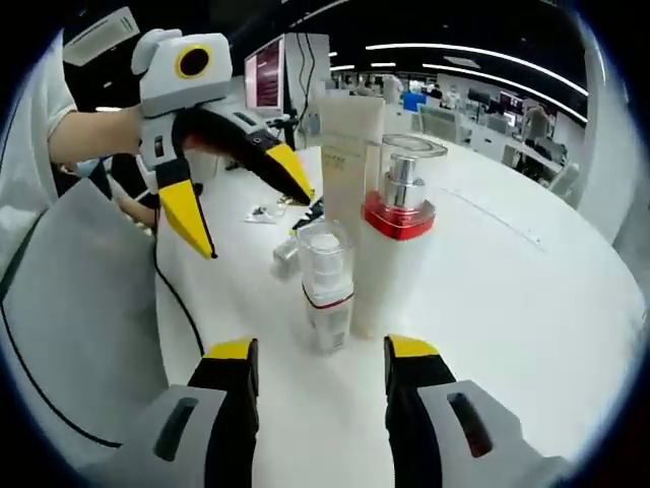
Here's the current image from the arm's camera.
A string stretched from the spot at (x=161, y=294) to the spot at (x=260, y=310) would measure 15.7 centimetres.
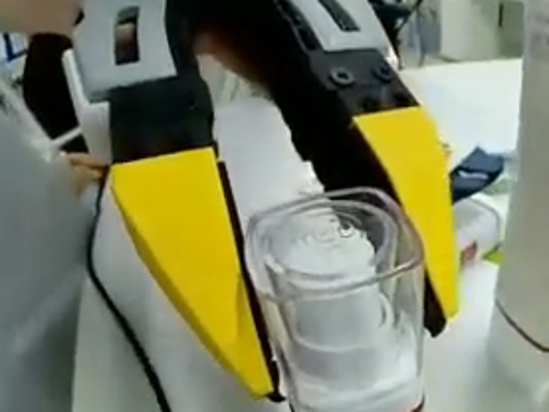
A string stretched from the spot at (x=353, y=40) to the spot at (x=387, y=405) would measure 8.9 centimetres.
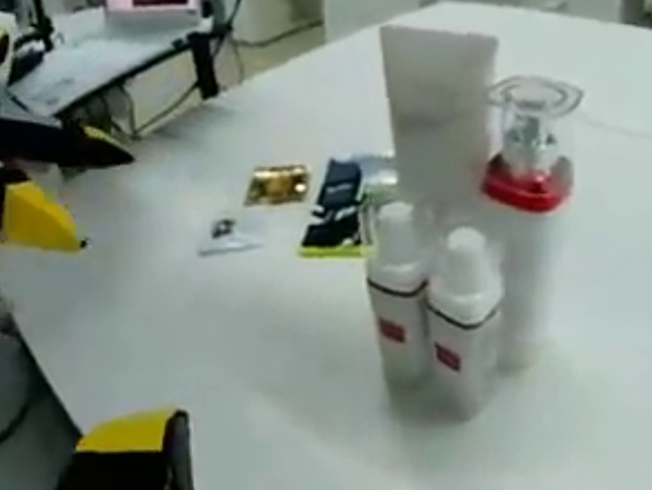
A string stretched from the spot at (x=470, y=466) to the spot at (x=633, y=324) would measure 15.0 centimetres.
